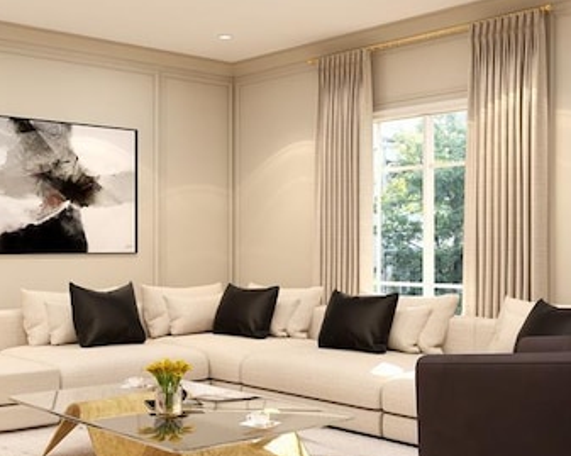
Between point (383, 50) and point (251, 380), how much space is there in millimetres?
2678

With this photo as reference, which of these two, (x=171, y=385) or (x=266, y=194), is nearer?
(x=171, y=385)

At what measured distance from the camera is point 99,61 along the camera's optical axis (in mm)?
6798

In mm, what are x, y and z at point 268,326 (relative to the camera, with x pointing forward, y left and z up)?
(6543, 130, -745)

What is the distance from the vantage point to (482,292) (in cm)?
583

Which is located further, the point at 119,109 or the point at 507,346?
the point at 119,109

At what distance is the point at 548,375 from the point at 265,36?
4731 mm

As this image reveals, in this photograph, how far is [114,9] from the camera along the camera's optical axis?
5.90 metres

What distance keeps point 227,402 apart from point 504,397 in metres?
1.90

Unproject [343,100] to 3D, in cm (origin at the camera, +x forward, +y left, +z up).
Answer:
(680, -43, 97)

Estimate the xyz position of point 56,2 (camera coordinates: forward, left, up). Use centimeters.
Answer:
(570, 151, 148)

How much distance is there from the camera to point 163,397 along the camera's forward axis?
3854 mm

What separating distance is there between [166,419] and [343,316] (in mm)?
2321

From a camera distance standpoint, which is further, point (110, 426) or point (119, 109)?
point (119, 109)

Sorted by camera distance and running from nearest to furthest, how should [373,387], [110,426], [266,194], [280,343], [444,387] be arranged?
[444,387] < [110,426] < [373,387] < [280,343] < [266,194]

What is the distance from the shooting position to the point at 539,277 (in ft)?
18.2

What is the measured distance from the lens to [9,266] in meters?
6.22

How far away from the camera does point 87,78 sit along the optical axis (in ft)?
22.1

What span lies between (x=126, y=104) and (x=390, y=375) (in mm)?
3279

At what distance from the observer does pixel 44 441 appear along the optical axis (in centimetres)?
471

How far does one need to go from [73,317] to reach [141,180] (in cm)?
152

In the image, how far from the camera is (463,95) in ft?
20.2

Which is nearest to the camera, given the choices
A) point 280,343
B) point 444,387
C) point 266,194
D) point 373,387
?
point 444,387
